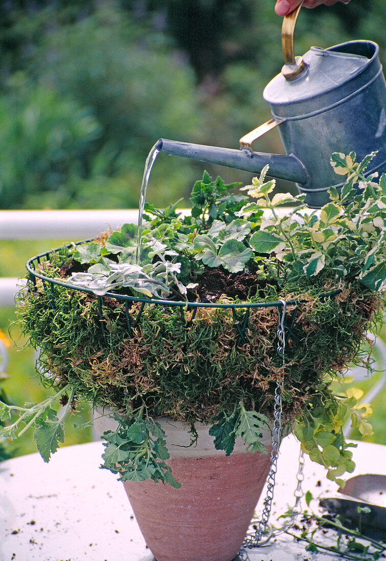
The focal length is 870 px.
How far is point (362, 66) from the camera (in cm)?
104.0
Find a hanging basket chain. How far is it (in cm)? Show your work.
Location: (274, 454)
Endpoints: (263, 544), (285, 302)
Apparent size = sqrt((285 - 263)**2 + (544 - 302)**2) = 243 px
Actual size ~ 28.5 cm
Distance = focal length * actual size / apparent size = 870 * 28.5 / 243 = 102.0 cm
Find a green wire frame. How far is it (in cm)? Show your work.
Location: (161, 302)
Endpoints: (30, 280), (336, 293)
Apparent size = sqrt((336 - 30)**2 + (293 - 280)**2) = 306 px
Actual size ~ 31.3 cm
Distance = focal length * actual size / apparent size = 870 * 31.3 / 306 = 89.0 cm
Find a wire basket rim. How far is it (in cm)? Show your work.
Location: (153, 301)
Endpoints: (27, 269), (340, 291)
Apparent size = sqrt((340 - 27)**2 + (291 - 269)**2) = 314 px
Actual size ~ 31.7 cm
Distance = focal length * actual size / apparent size = 870 * 31.7 / 314 = 87.8 cm
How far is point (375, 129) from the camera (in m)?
1.071
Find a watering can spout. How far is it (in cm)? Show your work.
Location: (239, 158)
Endpoints: (155, 144), (306, 171)
Apparent size = sqrt((306 - 155)**2 + (171 - 144)**2) = 153 px
Actual size ~ 18.6 cm
Distance = focal length * actual size / apparent size = 870 * 18.6 / 153 = 105.8 cm
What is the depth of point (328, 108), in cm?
103.9
